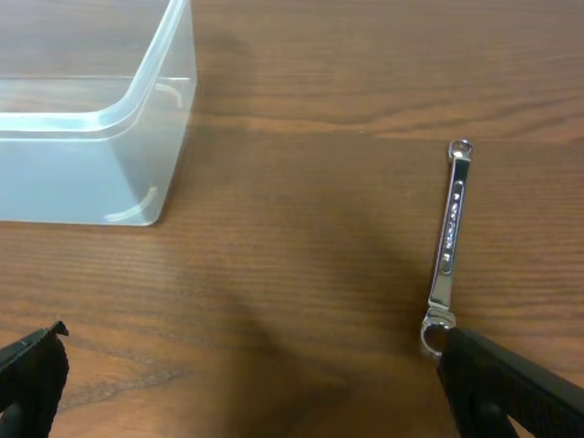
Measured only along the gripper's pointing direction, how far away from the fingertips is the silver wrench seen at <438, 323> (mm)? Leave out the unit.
96
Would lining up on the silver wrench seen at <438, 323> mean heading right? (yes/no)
Yes
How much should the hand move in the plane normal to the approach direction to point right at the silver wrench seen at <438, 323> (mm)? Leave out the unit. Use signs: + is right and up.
(100, -67)
